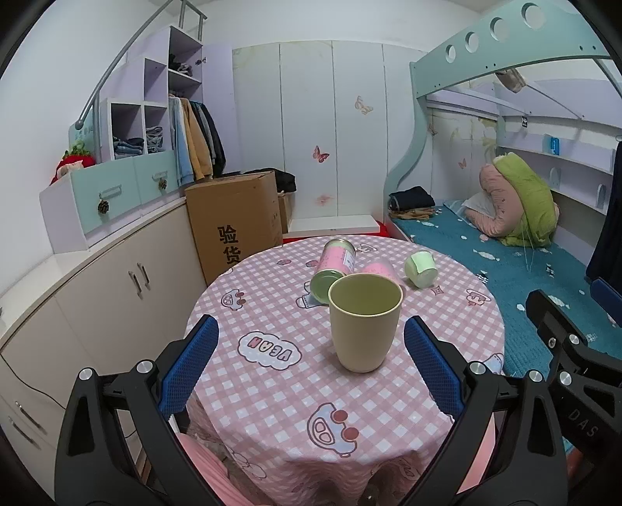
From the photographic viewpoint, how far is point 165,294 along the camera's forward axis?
939 millimetres

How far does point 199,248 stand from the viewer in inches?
49.02

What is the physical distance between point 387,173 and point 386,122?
0.407 meters

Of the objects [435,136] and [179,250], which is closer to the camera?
[179,250]

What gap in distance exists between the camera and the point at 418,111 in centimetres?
148.2

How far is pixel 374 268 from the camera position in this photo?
1.242 ft

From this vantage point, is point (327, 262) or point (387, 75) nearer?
point (327, 262)

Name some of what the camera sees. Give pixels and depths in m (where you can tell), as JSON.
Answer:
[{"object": "beige cup", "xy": [364, 320], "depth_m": 0.212}, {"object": "pink checked cloth", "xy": [272, 389], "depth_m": 0.248}, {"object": "pink can", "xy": [333, 269], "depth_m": 0.374}, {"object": "beige cabinet", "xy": [97, 296]}, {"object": "small green cup", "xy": [420, 269], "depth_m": 0.387}, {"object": "cardboard box", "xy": [233, 222], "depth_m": 1.167}]

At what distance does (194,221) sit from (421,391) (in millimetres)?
1256

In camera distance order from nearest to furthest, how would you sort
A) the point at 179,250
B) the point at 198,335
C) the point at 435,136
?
the point at 198,335 < the point at 179,250 < the point at 435,136

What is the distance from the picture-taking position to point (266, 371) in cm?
27.4

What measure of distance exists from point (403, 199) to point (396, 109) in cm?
72.1

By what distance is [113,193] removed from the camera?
27.85 inches

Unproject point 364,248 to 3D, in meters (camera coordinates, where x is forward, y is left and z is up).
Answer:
(0.586, -0.132, 0.006)

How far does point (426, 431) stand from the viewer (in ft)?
0.562

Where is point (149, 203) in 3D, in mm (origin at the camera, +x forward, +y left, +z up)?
(960, 794, 234)

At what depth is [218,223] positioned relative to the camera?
3.839 ft

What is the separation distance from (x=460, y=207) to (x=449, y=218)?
180 millimetres
